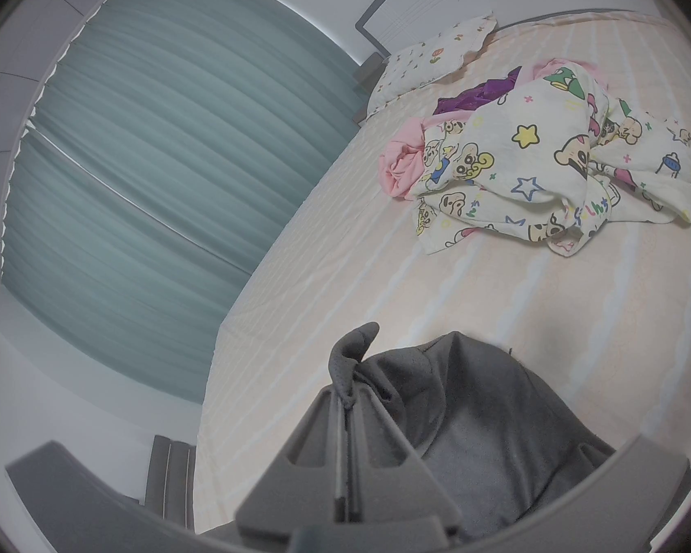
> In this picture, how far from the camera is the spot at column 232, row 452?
approximately 38.7 centimeters
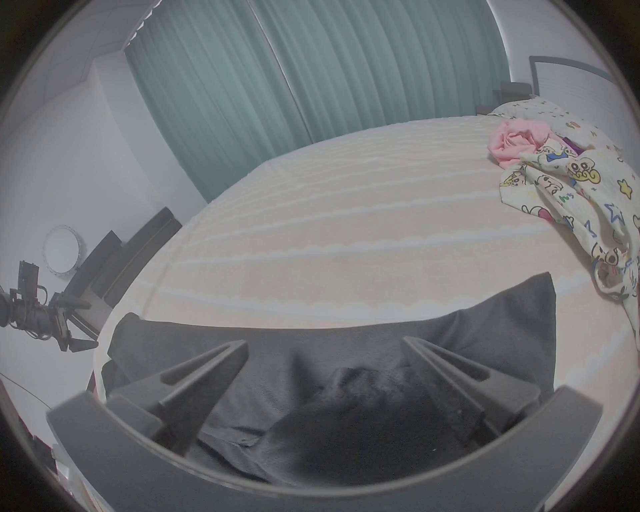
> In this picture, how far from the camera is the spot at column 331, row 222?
approximately 24.3 centimeters
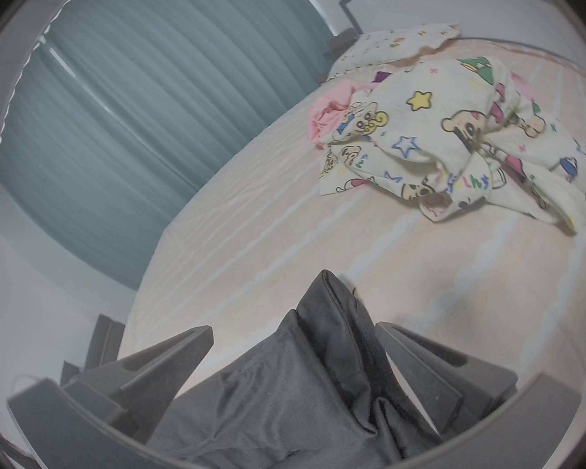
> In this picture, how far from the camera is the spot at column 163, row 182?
approximately 127.2 centimeters
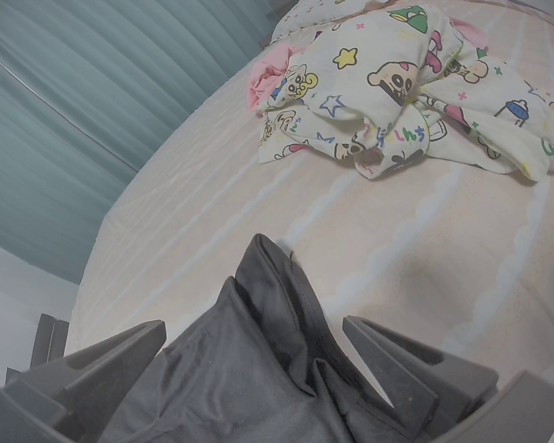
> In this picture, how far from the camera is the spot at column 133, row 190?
approximately 80.0 centimeters
